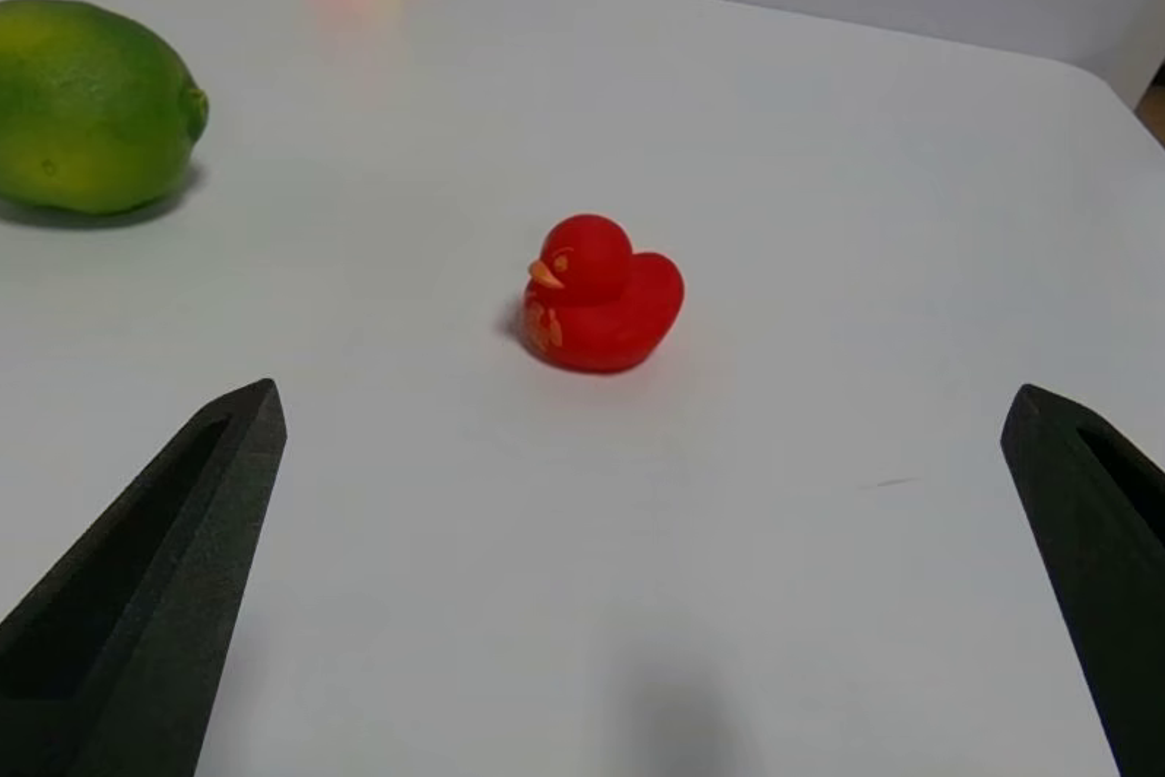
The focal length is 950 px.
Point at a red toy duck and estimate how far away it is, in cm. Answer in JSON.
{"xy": [605, 292], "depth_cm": 27.6}
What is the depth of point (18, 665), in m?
0.081
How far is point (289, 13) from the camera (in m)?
0.474
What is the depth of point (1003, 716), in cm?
21.7
